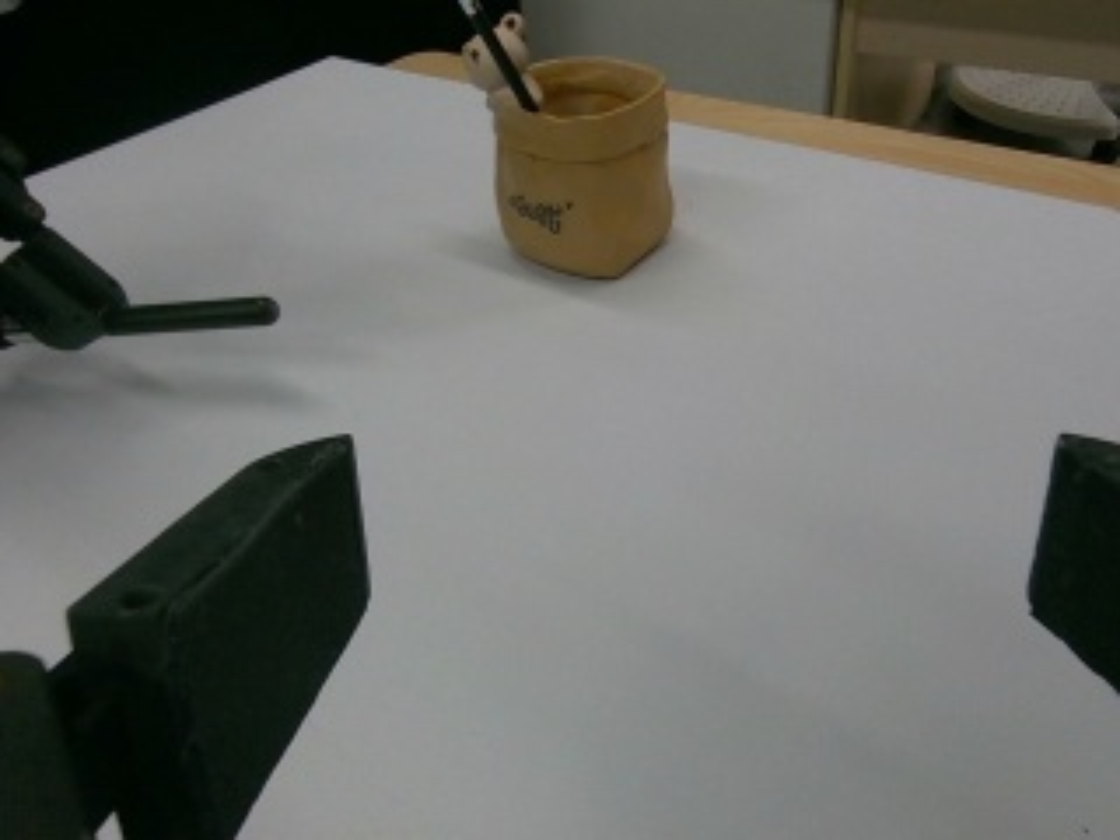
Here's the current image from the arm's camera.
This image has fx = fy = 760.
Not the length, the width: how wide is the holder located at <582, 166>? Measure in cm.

The holder located at <582, 166>: about 7.8cm.

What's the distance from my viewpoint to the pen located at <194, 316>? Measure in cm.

Its depth is about 29.6cm.

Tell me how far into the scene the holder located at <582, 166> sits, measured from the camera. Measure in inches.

The depth is 12.5in.

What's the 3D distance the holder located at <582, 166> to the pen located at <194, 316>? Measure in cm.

About 16.6cm, straight-line.

